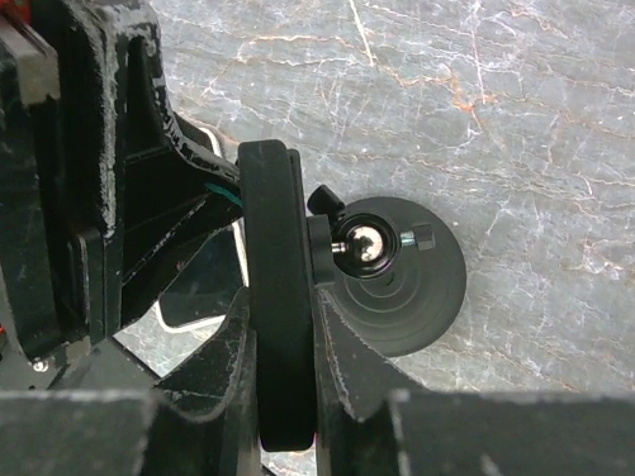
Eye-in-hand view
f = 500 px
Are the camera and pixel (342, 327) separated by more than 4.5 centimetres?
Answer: Yes
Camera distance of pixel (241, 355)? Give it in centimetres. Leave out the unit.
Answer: 9.4
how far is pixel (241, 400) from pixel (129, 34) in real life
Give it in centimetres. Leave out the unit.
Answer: 6.3
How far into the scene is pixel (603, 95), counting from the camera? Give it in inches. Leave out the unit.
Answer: 13.9
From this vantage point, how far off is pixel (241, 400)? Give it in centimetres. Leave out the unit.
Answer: 7.2
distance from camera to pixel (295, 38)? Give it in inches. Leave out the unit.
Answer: 15.6
